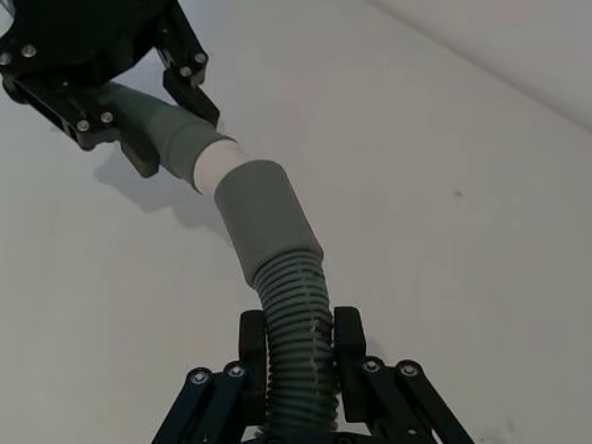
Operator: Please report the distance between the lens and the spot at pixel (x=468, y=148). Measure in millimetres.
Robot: 389 mm
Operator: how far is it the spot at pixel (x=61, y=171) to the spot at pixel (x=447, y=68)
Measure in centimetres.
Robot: 34.1 cm
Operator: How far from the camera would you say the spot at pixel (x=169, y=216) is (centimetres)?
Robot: 30.9 cm
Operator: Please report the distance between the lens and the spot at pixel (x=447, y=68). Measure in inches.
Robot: 18.7 in
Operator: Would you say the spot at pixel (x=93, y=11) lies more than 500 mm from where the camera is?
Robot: no
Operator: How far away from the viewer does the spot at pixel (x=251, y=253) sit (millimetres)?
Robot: 169 mm
